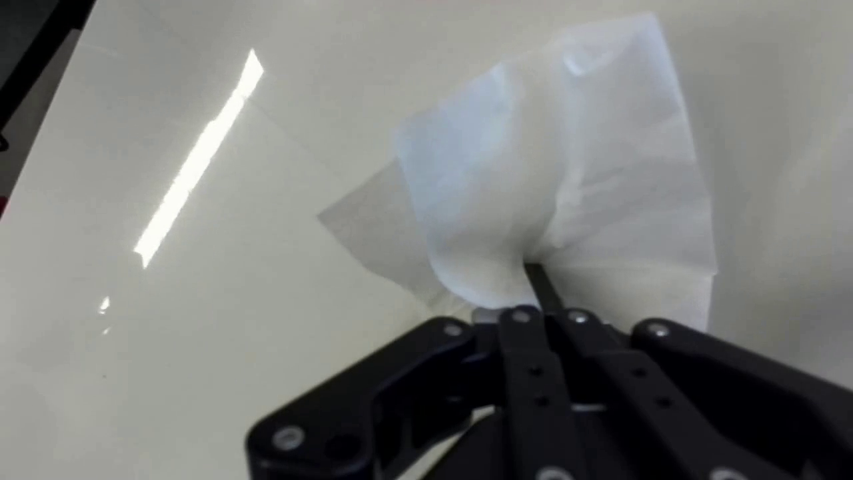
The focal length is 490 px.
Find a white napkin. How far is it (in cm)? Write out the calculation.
Location: (552, 179)
Opposite edges: (332, 231), (697, 167)
Apparent size = sqrt((697 - 332)**2 + (231 - 167)**2) = 371 px
Physical size ~ 12.7 cm
Distance = focal length * physical size / apparent size = 490 * 12.7 / 371 = 16.8 cm
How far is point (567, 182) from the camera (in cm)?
16.2
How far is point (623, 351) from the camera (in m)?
0.10
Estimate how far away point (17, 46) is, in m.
0.25
